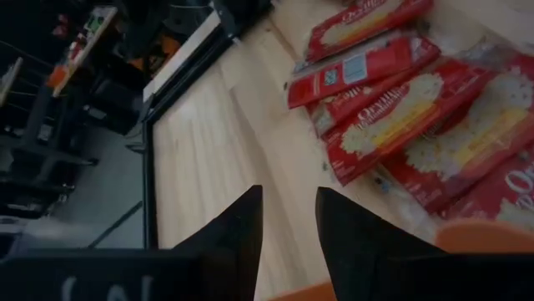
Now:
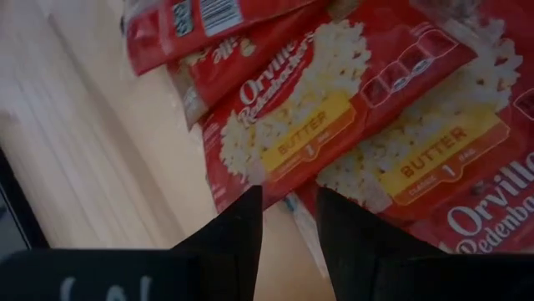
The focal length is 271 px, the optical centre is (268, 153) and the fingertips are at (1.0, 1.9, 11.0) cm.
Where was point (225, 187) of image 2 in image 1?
[343, 161]
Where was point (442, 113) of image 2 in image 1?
[492, 114]
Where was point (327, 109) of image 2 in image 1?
[418, 109]
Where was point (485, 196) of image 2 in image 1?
[531, 162]
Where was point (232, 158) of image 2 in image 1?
[350, 145]
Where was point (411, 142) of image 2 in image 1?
[473, 132]
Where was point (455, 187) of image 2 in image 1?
[506, 154]
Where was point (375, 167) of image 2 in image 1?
[449, 149]
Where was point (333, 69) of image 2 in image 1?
[421, 93]
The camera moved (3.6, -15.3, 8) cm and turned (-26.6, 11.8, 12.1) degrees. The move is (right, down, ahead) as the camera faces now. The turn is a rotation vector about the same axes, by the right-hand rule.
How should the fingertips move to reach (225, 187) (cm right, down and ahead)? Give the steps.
In image 1: (343, 161)
Lens distortion: small
With the camera's turn undone = (343, 161) rotated by (26.6, -11.8, -12.1) degrees = (276, 18)
Parallax in y = 18 - 187 = -169 px
Pixels from centre = 18 - 153 = -135 px
Depth = (focal length * move down - pixels from centre * move ahead) / parallax = (271 * (-15.3) - (-135) * 8) / (-169) = (-4146.3 - (-1080)) / (-169) = -3066.3 / (-169) = 18.1 cm
Right of the camera = (x - centre x) * depth / focal length = (225 - 268) * 18.1 / 271 = -2.9 cm
Down from the camera = (y - centre y) * depth / focal length = (187 - 153) * 18.1 / 271 = 2.3 cm
Offset = (right, down, depth) - fingertips = (-2.9, 2.3, 18.1) - (1.0, 1.9, 11.0) = (-3.9, 0.4, 7.1) cm
Between the fingers? no
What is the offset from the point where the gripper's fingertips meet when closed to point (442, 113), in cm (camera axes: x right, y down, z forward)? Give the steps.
In image 1: (492, 114)
Lens distortion: small
With the camera's turn undone = (492, 114) rotated by (26.6, -11.8, -12.1) degrees = (421, -66)
Parallax in y = -66 - 113 = -179 px
Pixels from centre = -66 - 153 = -219 px
Depth = (focal length * move down - pixels from centre * move ahead) / parallax = (271 * (-15.3) - (-219) * 8) / (-179) = (-4146.3 - (-1752)) / (-179) = -2394.3 / (-179) = 13.4 cm
Right of the camera = (x - centre x) * depth / focal length = (442 - 268) * 13.4 / 271 = 8.6 cm
Down from the camera = (y - centre y) * depth / focal length = (113 - 153) * 13.4 / 271 = -2.0 cm
Offset = (right, down, depth) - fingertips = (8.6, -2.0, 13.4) - (1.0, 1.9, 11.0) = (7.6, -3.9, 2.4) cm
Between the fingers? no
